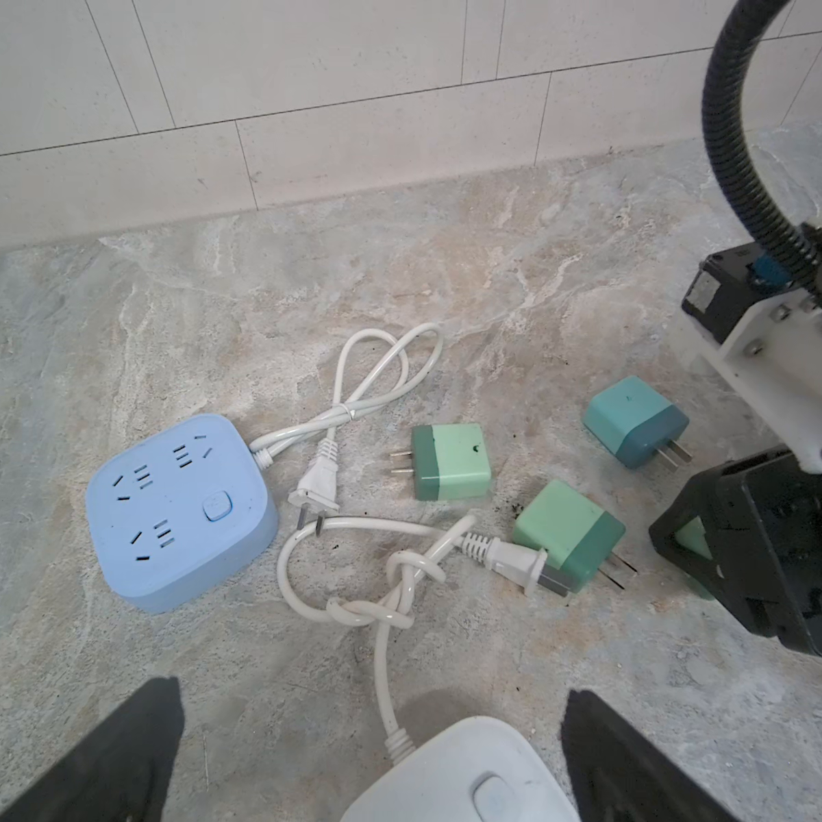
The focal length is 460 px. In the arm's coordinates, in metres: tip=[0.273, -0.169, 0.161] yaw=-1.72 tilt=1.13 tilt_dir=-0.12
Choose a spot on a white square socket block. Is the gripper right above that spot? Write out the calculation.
White square socket block: at (455, 776)
Where the gripper would land: (385, 765)
Error right in the image ≈ 0.029 m
Error up in the image ≈ -0.006 m
Image right, in the arm's axes = (cos(yaw), sin(yaw)) = (cos(-1.72), sin(-1.72)) = (-0.149, -0.989)
Image up, in the arm's axes = (-sin(yaw), cos(yaw)) = (0.989, -0.149)
Move = error right × image right + error up × image up = 0.029 × (-0.149, -0.989) + (-0.006) × (0.989, -0.149) = (-0.010, -0.028) m
Goal = tip + move = (0.273, -0.169) + (-0.010, -0.028) = (0.263, -0.197) m
Length of the move = √((-0.010)² + (-0.028)²) = 0.030 m
Lined up (within 0.02 m)? 0.030 ≥ 0.02, so no
